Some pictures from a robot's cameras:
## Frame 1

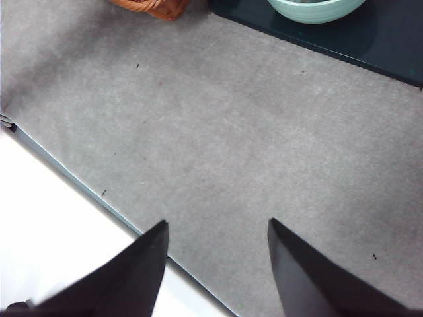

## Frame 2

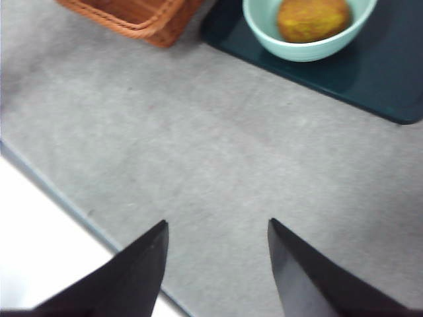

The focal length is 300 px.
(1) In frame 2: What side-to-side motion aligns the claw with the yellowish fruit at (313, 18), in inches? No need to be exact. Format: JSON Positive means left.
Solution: {"left_in": -4}
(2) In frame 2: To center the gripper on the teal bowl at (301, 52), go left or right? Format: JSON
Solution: {"answer": "right"}
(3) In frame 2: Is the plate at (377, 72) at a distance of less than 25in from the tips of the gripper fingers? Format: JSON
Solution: {"answer": true}
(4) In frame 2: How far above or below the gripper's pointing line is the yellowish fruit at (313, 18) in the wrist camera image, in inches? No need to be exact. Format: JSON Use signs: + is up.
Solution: {"up_in": 4}
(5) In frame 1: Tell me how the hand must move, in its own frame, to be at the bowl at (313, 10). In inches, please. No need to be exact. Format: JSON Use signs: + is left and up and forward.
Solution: {"left_in": -3, "up_in": 4, "forward_in": 7}
